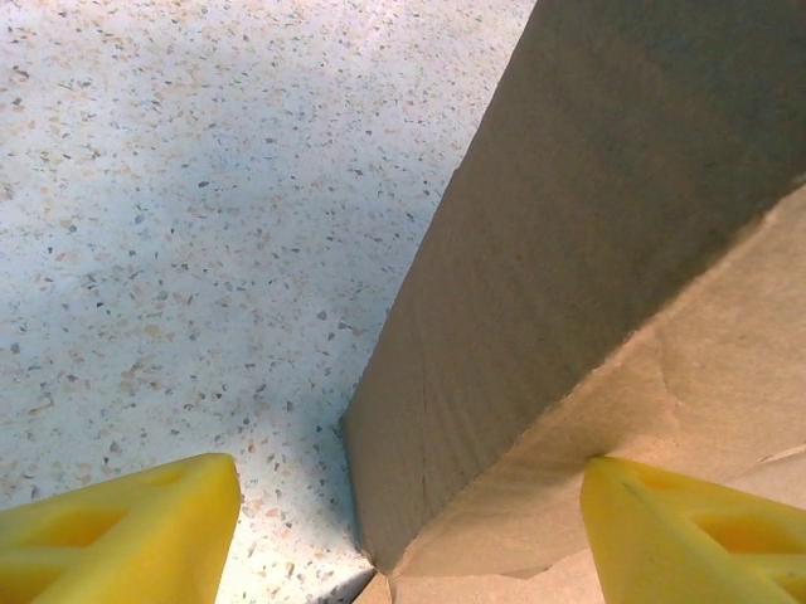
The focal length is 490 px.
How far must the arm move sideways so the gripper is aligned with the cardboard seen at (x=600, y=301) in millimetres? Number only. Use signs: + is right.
24
